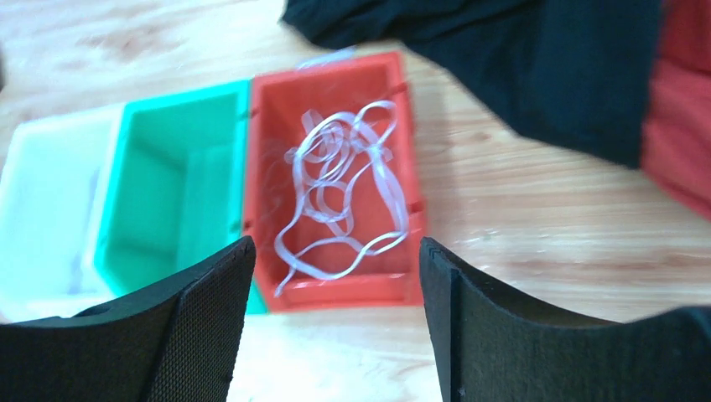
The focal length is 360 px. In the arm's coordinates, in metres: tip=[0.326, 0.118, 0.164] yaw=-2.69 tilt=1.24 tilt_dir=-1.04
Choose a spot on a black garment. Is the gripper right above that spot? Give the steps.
Black garment: pixel (520, 68)
Where the gripper would land: (380, 281)
Gap right in the picture ≈ 0.115 m
Gap up in the picture ≈ 0.161 m
Picture right, in the arm's axes = (cos(yaw), sin(yaw)) = (cos(-2.69), sin(-2.69)) = (-0.900, -0.436)
Picture up, in the arm's axes = (-sin(yaw), cos(yaw)) = (0.436, -0.900)
Move = gap right × picture right + gap up × picture up = 0.115 × (-0.900, -0.436) + 0.161 × (0.436, -0.900) = (-0.033, -0.195) m
Target = tip + move = (0.326, 0.118) + (-0.033, -0.195) = (0.293, -0.077) m
Length of the move = √((-0.033)² + (-0.195)²) = 0.198 m
Lined up (within 0.02 m)? 0.198 ≥ 0.02, so no
